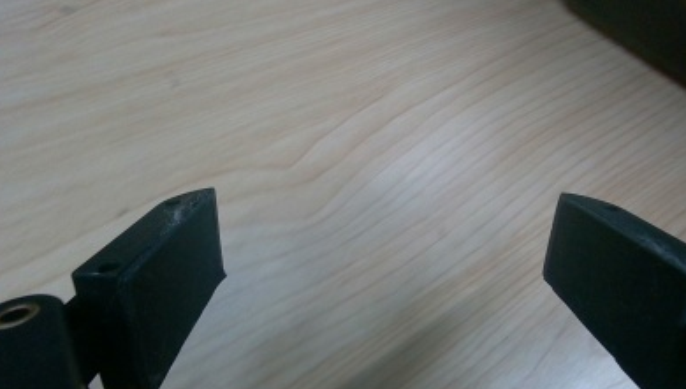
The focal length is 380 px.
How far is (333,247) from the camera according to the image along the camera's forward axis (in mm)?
141

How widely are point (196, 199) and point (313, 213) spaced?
0.06 meters

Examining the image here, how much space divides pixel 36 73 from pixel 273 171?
135 millimetres

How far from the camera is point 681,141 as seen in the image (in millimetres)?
171

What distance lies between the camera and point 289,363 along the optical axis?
0.396 ft

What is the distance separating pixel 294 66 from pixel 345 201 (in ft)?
0.27

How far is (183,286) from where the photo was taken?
8.1 centimetres

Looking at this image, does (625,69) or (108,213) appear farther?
(625,69)

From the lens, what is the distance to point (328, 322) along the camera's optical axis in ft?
0.42

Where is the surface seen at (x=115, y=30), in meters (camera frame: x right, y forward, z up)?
(-0.122, 0.205, 0.088)

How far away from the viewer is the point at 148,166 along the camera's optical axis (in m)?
0.16

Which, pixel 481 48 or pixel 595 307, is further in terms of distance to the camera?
pixel 481 48

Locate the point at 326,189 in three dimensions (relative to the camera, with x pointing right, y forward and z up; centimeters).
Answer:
(-0.7, 15.5, 0.2)

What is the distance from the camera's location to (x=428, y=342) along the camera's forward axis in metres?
0.12

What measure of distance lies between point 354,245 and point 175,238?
0.07 m

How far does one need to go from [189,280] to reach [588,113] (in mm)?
187

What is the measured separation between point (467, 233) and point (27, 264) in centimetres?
16.1

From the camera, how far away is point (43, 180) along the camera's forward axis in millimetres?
156

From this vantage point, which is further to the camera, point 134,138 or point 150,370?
point 134,138

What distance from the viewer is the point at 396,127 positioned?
0.565 feet

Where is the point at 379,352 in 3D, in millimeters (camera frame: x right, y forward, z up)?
(12, 122, -51)

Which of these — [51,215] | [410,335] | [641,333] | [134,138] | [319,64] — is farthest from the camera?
[319,64]

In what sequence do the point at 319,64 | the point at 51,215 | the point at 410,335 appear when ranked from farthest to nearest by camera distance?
the point at 319,64, the point at 51,215, the point at 410,335
